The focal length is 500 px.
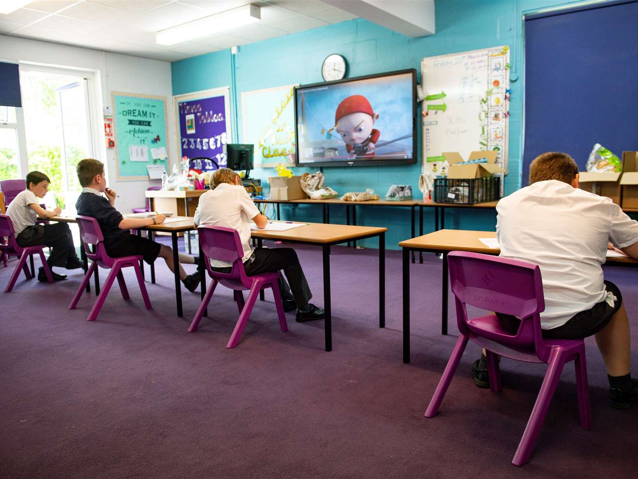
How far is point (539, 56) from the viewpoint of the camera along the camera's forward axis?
483 centimetres

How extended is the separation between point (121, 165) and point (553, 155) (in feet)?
22.9

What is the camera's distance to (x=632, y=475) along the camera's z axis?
62.3 inches

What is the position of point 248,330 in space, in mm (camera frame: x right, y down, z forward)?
(-434, 560, 3102)

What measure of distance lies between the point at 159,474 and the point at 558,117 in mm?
4637

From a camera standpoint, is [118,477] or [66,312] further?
[66,312]

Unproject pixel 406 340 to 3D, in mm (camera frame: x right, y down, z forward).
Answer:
(442, 511, 2534)

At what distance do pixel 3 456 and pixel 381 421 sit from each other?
139cm

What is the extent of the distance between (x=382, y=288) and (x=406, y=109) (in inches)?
122

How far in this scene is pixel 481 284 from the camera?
1759 mm

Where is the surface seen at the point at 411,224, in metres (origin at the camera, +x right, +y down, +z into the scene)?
(1.01, -0.17, 5.47)

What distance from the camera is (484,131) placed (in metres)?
5.17

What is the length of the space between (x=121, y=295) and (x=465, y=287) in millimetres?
3151

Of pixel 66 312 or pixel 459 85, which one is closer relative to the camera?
pixel 66 312

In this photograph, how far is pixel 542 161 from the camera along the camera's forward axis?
190cm

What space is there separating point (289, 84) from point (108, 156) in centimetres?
295

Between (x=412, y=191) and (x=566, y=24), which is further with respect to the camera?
(x=412, y=191)

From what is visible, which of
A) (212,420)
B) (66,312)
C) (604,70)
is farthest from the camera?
(604,70)

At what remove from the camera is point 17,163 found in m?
6.65

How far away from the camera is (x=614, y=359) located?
6.42ft

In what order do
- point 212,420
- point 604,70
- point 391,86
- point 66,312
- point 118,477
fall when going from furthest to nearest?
point 391,86
point 604,70
point 66,312
point 212,420
point 118,477

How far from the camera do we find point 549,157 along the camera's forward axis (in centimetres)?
189

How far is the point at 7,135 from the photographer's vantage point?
6547mm
